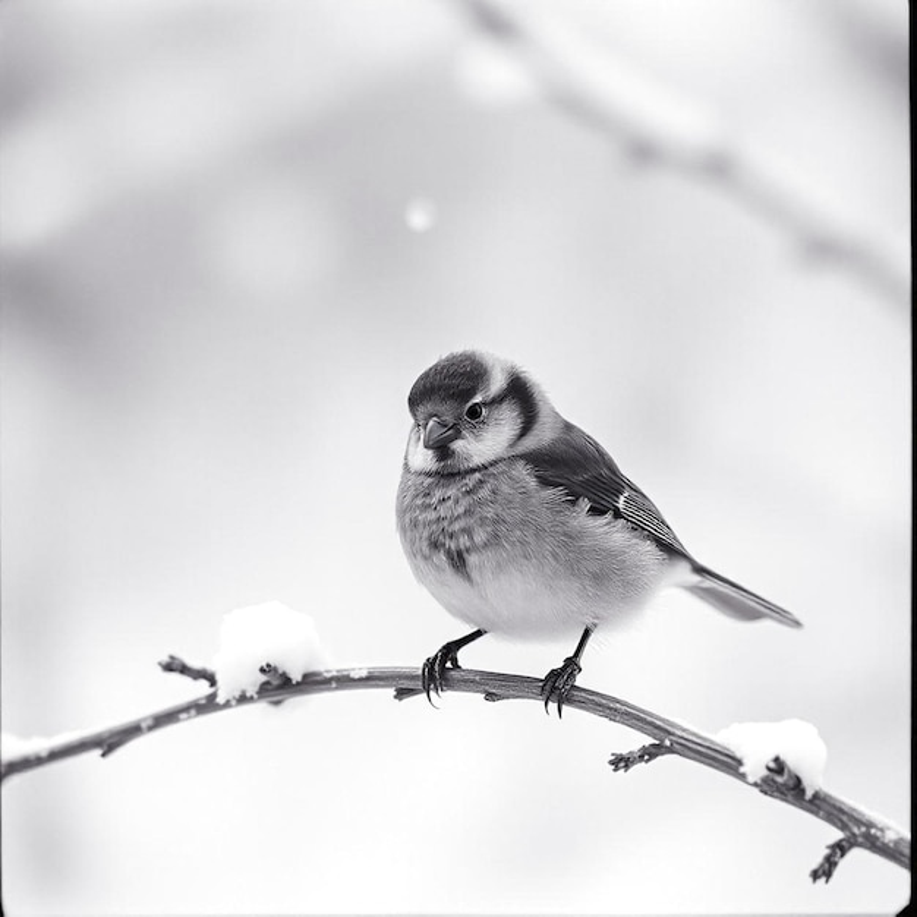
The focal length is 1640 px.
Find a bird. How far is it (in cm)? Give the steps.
Location: (533, 520)
Opposite edges: (407, 406), (800, 626)
Span in the image = √((800 - 407)² + (626 - 406)²) = 450 px
Real span ≈ 11.2 cm
Depth = focal length × real span / span in the image = 1640 × 11.2 / 450 = 40.8 cm
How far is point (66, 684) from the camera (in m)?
0.407
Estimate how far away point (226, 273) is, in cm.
48.8
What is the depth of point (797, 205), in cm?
39.2
